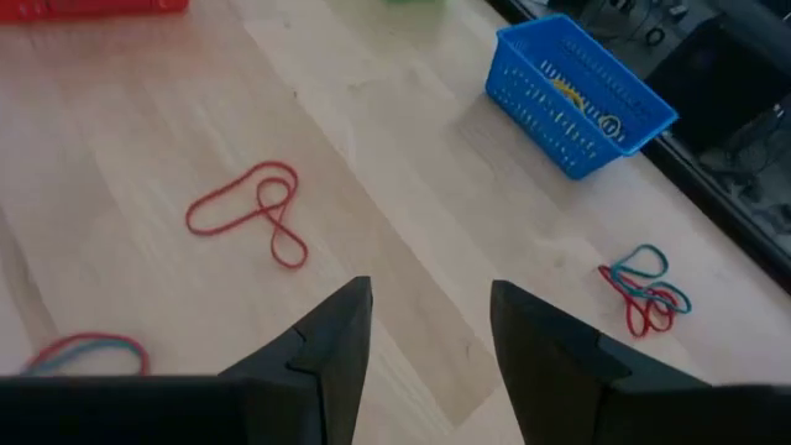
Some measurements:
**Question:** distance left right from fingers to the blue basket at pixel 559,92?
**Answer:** right 119 millimetres

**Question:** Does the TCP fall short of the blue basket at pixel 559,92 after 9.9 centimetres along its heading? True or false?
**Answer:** true

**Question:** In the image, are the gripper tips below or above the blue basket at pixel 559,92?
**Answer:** below

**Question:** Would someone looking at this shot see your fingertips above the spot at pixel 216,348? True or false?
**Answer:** true

